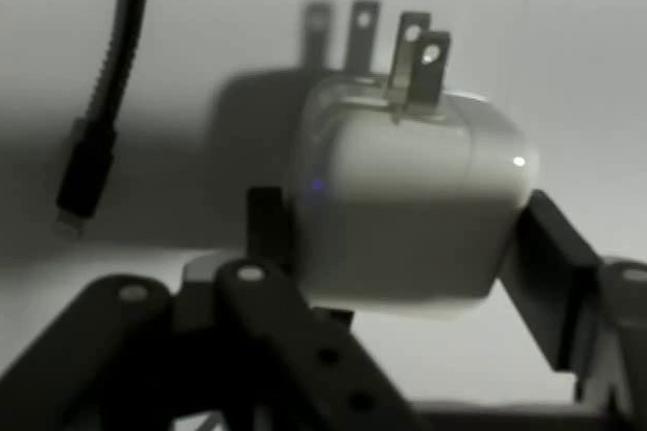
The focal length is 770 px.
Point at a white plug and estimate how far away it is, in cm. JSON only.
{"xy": [413, 180], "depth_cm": 14.3}
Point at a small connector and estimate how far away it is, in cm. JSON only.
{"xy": [93, 148], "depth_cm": 15.8}
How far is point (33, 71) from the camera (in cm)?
15.4
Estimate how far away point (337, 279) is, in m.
0.152
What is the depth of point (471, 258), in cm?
15.4
